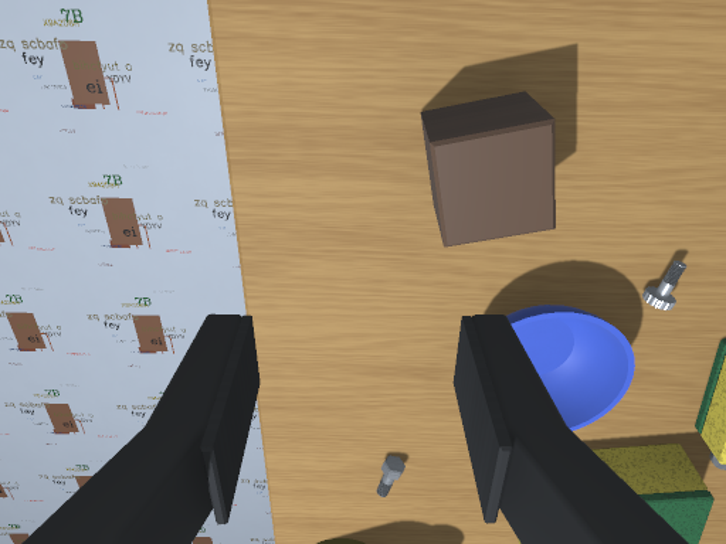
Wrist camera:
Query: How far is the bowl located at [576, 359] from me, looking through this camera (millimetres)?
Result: 280
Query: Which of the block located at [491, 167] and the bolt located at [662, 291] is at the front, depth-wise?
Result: block
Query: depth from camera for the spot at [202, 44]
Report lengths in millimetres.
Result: 877
